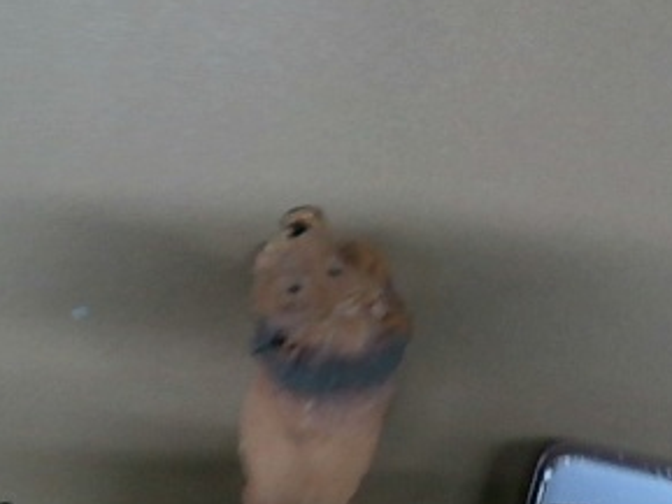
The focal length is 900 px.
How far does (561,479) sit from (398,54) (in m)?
0.128

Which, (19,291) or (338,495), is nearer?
(338,495)

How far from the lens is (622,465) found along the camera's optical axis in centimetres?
26.1

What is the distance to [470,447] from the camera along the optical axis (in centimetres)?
26.1

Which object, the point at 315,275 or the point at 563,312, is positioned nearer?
the point at 315,275

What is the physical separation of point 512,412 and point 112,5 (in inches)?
6.18

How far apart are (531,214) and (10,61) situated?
0.145 meters

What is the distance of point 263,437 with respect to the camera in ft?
0.691

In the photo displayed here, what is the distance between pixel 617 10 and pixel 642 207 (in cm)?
5.6

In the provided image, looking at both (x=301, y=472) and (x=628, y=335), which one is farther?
(x=628, y=335)

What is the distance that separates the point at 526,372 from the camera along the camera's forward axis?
258mm

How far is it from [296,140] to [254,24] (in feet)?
0.107

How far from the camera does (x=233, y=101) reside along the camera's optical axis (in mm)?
238

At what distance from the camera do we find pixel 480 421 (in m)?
0.260

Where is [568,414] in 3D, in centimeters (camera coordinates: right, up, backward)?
(6.7, -4.6, -26.2)

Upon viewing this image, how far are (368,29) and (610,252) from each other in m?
0.092

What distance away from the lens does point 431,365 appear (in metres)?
0.255

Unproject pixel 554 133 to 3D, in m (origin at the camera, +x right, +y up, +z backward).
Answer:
(0.060, 0.033, -0.247)

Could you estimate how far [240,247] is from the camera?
0.245 m

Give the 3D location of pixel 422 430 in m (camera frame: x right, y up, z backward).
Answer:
(0.024, -0.050, -0.258)

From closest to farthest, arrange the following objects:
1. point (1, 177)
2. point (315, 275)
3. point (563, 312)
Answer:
point (315, 275)
point (1, 177)
point (563, 312)

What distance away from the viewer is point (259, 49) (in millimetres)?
236

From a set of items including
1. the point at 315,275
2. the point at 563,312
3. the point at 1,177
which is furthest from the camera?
the point at 563,312
